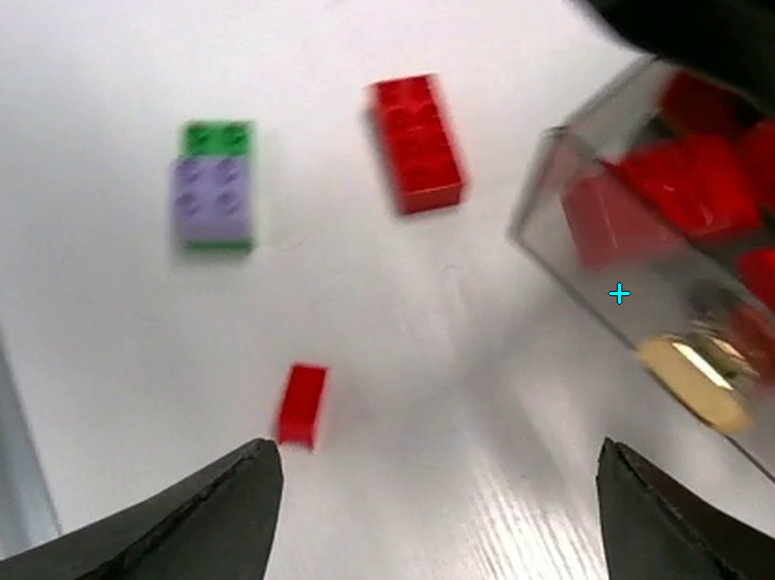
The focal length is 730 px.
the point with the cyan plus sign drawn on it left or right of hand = right
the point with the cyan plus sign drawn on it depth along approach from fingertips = 0.09 m
